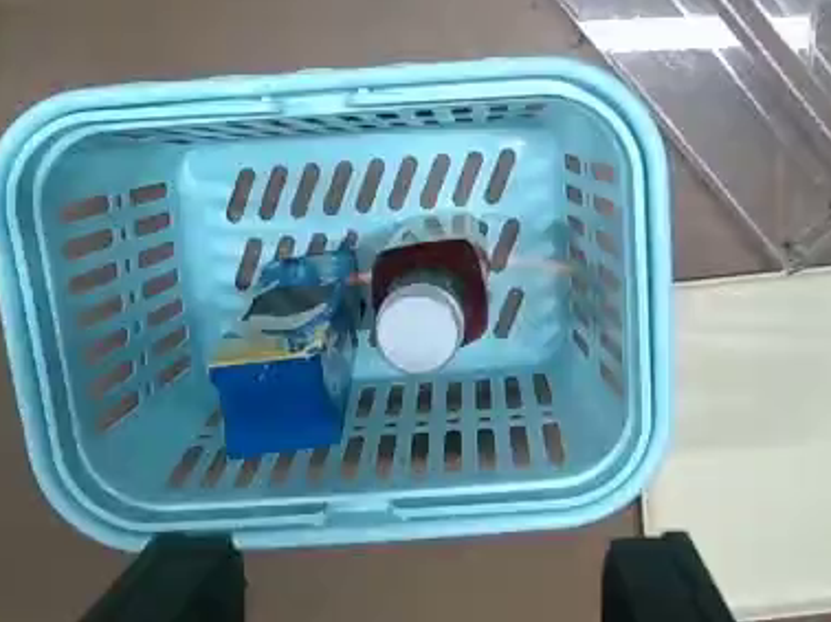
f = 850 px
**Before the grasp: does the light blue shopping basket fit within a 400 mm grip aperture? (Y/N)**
Y

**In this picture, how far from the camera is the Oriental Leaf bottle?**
It's 381 mm away.

